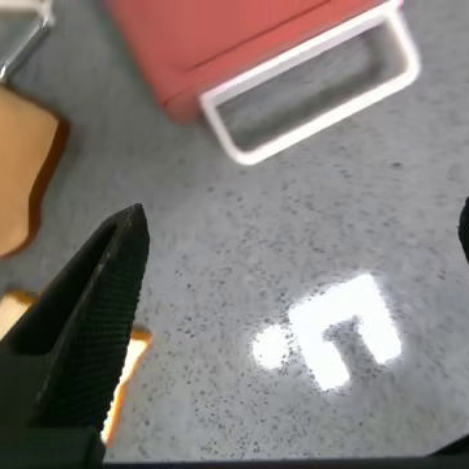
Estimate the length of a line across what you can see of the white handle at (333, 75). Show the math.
Actual size ≈ 15.0 cm
Edge pixels: (216, 134), (410, 37)
Size in pixels = sqrt((410 - 216)^2 + (134 - 37)^2) = 217 px
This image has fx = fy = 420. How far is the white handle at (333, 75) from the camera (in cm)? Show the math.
Distance = focal length * actual size / size in pixels = 420 * 15.0 / 217 = 29.0 cm
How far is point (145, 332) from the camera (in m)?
0.327
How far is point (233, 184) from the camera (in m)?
0.327
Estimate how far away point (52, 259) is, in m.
0.317
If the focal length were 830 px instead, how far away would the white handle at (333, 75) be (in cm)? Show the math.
Distance = focal length * actual size / size in pixels = 830 * 15.0 / 217 = 57.4 cm
